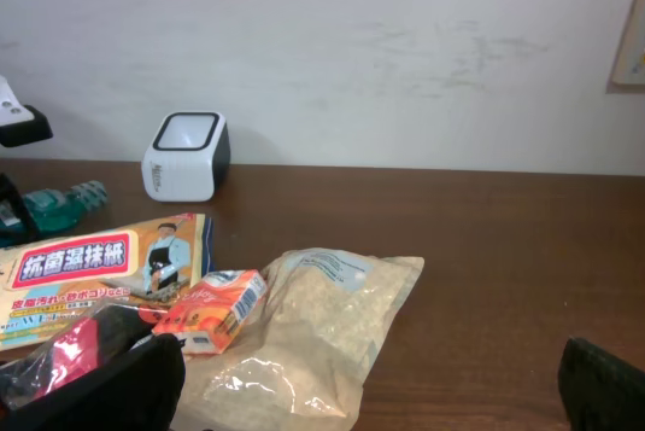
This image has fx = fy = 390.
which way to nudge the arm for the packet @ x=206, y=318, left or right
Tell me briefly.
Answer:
Easy: left.
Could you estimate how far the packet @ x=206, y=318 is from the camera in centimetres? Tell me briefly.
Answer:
Maybe 27.4 cm.
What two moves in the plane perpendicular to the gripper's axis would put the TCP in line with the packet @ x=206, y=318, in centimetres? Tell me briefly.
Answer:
Go 11.6 cm to the left and 11.0 cm down.
